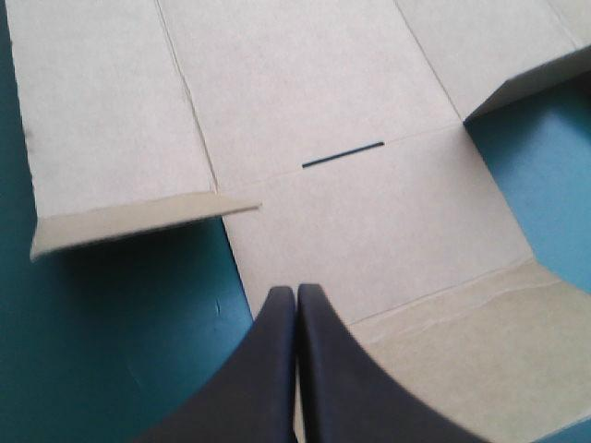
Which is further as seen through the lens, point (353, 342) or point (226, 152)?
point (226, 152)

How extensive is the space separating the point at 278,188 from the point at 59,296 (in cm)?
13.9

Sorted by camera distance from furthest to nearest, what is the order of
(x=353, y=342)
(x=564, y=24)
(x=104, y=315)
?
1. (x=564, y=24)
2. (x=104, y=315)
3. (x=353, y=342)

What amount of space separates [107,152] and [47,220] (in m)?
0.053

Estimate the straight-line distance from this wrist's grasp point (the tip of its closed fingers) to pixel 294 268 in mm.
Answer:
153

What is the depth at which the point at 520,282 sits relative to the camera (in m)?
0.283

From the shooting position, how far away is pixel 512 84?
278mm

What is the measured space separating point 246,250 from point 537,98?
0.240m

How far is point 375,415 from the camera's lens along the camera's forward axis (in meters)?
0.063

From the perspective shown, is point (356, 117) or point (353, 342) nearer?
point (353, 342)

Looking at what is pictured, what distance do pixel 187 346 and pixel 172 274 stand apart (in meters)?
0.041

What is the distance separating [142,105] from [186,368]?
168 millimetres

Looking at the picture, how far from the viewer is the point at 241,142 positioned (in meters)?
0.301

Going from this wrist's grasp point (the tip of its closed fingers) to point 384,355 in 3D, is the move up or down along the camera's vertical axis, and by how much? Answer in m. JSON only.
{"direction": "down", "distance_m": 0.057}

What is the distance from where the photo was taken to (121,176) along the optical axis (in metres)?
0.284

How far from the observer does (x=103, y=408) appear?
236 mm

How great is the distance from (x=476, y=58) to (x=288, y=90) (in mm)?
146

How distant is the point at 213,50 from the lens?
1.069ft

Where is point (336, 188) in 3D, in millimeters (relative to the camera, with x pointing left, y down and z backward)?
(-29, -6, -295)

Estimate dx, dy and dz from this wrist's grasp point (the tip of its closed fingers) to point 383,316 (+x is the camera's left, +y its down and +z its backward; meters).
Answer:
(-0.052, 0.037, -0.147)

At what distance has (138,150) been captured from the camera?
11.50 inches

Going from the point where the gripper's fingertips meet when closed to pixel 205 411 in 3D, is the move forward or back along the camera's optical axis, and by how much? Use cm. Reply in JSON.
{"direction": "back", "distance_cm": 5.4}

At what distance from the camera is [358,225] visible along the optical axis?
0.942 ft

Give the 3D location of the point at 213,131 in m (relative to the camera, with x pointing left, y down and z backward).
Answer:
(0.052, -0.044, -0.302)

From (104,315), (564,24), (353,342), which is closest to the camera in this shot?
(353,342)

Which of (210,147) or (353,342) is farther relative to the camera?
(210,147)

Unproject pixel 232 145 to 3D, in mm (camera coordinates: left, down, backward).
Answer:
(39, -35, -300)
